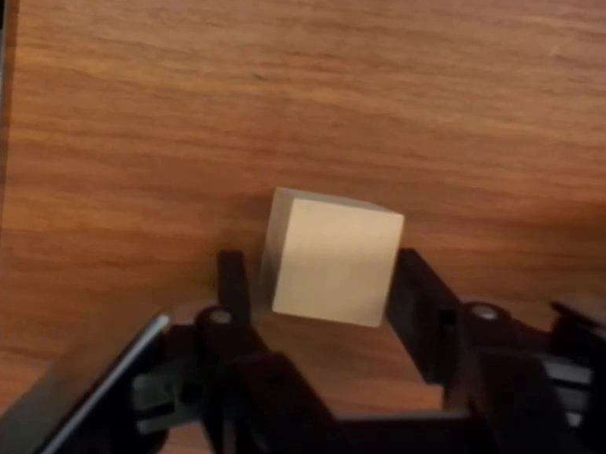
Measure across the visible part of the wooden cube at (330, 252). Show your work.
Actual span ≈ 3.3 cm
Endpoints: (318, 319), (340, 197)
Span in pixels = √((340 − 318)² + (319 − 197)²) = 124 px
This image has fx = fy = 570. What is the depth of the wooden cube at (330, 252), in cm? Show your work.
Depth = focal length × actual span ÷ span in pixels = 570 × 3.3 ÷ 124 = 15.2 cm
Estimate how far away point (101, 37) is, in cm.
16.6
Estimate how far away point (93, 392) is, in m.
0.098
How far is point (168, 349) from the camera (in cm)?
12.4
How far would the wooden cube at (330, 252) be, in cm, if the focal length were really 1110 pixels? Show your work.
Depth = focal length × actual span ÷ span in pixels = 1110 × 3.3 ÷ 124 = 29.5 cm
